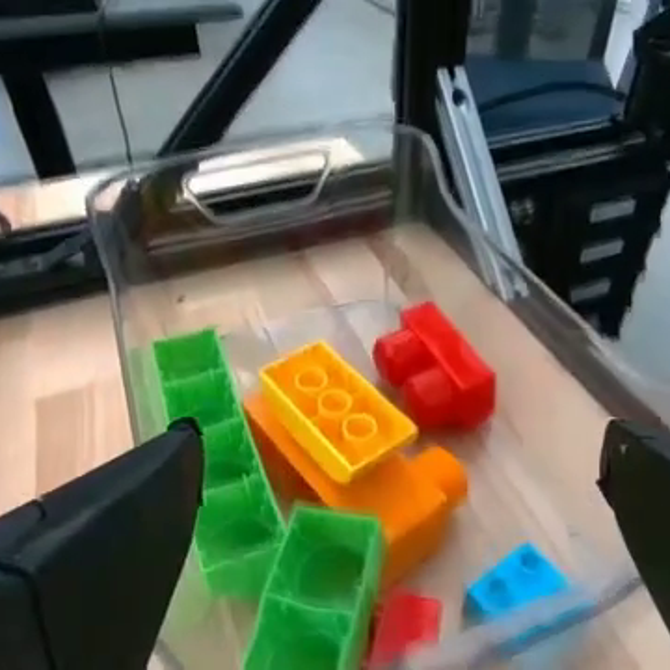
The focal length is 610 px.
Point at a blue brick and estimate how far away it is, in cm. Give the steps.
Pixel: (523, 577)
Endpoints: (466, 597), (551, 565)
Size in the image = sqrt((551 - 466)^2 + (597 - 565)^2) = 91 px
Actual size: about 3.5 cm
Distance from the camera = focal length * actual size / size in the image = 610 * 3.5 / 91 = 23.5 cm
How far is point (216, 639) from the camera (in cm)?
22.4
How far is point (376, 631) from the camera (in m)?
0.192
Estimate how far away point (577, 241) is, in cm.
50.6
